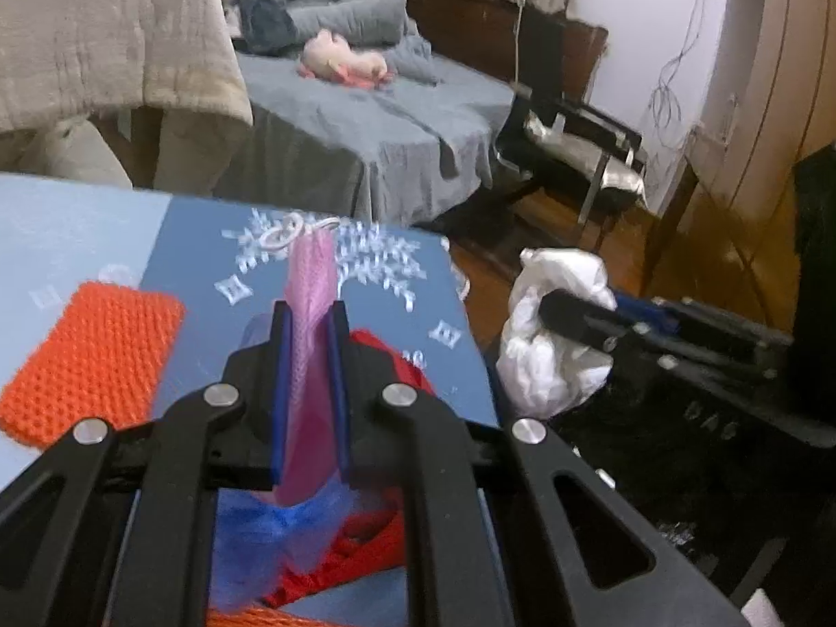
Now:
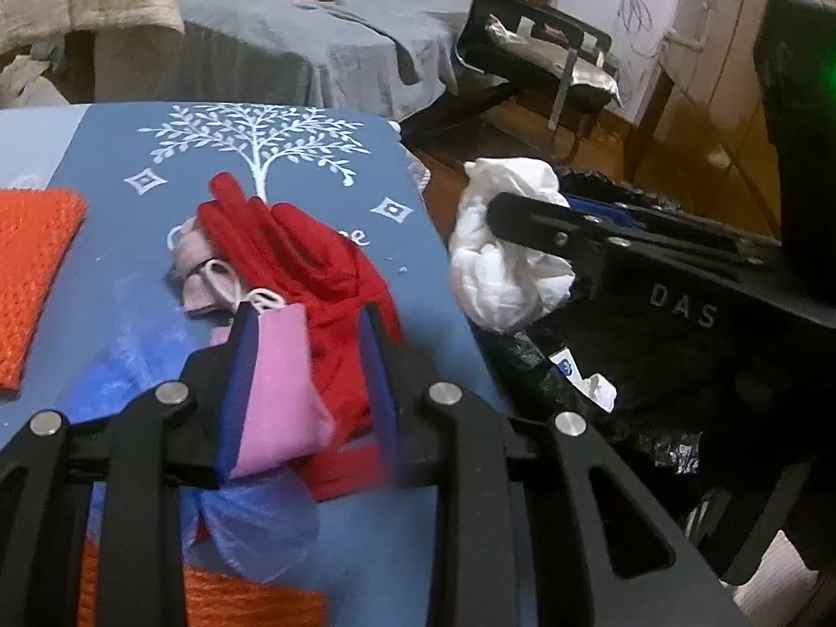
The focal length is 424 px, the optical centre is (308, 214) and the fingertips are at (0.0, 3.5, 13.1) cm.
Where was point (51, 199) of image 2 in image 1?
[154, 302]
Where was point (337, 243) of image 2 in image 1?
[402, 366]
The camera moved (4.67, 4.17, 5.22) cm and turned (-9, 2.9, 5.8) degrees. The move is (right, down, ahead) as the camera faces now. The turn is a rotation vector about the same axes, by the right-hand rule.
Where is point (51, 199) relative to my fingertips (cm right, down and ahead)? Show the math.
In image 1: (154, 302)
Lens distortion: too large to triangulate
Depth ≈ 24.4 cm
Right of the camera ≈ -17.1 cm
Down from the camera ≈ -0.9 cm
Offset = (right, down, depth) - fingertips = (-17.1, -0.9, 24.4) - (0.0, 3.5, 13.1) = (-17.1, -4.4, 11.3) cm
Would the fingertips close on that exact spot? no
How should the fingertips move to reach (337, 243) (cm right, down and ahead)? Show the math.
In image 1: (402, 366)
Lens distortion: too large to triangulate
Depth ≈ 25.4 cm
Right of the camera = (x - centre x) × depth / focal length = (337 - 308) × 25.4 / 424 = 1.7 cm
Down from the camera = (y - centre y) × depth / focal length = (243 - 214) × 25.4 / 424 = 1.7 cm
Offset = (right, down, depth) - fingertips = (1.7, 1.7, 25.4) - (0.0, 3.5, 13.1) = (1.7, -1.8, 12.3) cm
Would the fingertips close on that exact spot? no
